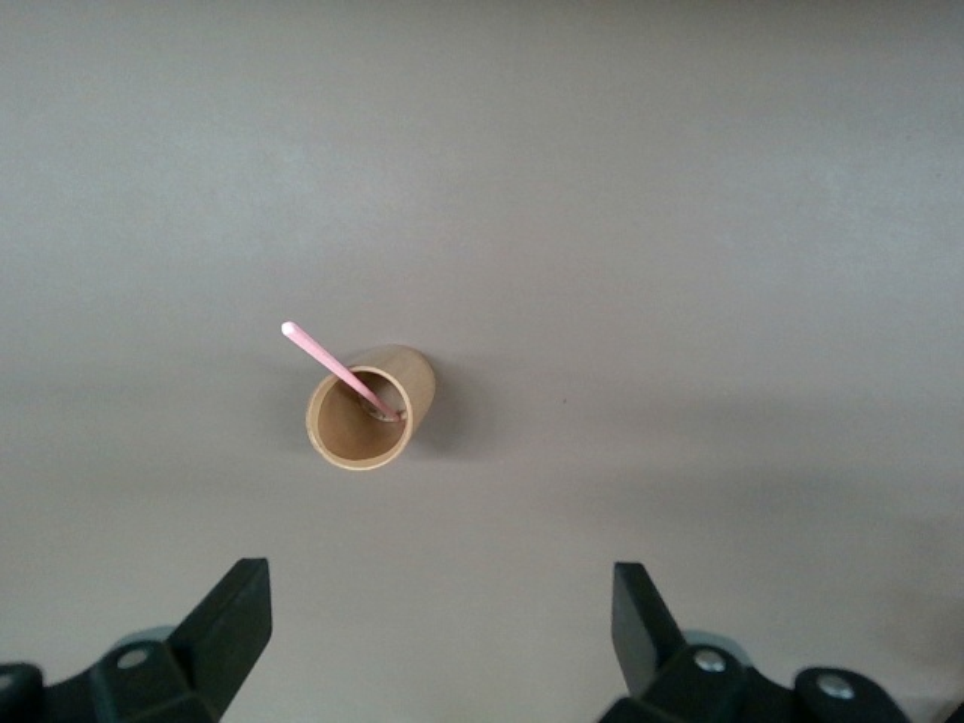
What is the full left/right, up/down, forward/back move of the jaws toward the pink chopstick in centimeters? left 9.1, up 4.3, forward 20.9
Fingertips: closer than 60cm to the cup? Yes.
